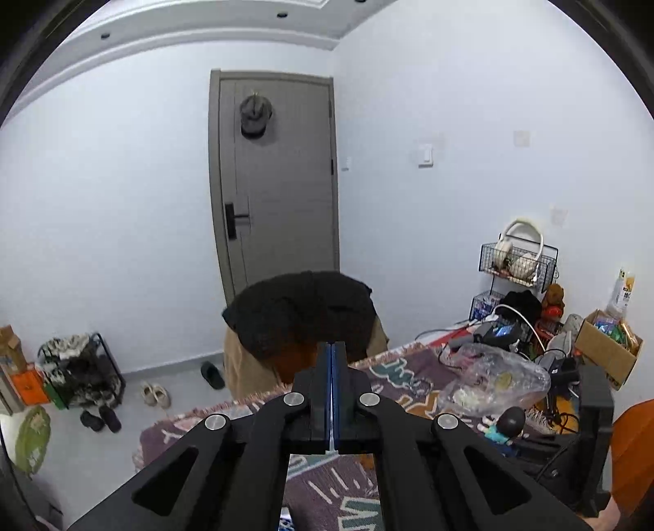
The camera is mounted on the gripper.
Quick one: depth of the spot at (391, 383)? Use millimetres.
Around 568 millimetres
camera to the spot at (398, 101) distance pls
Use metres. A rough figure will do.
Around 1.02 metres
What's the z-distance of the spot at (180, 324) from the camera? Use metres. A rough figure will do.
Around 1.51 metres
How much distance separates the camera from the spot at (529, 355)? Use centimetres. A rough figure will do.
Around 60 centimetres
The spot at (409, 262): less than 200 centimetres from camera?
Yes
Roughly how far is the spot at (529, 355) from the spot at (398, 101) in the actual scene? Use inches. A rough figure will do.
Around 50 inches
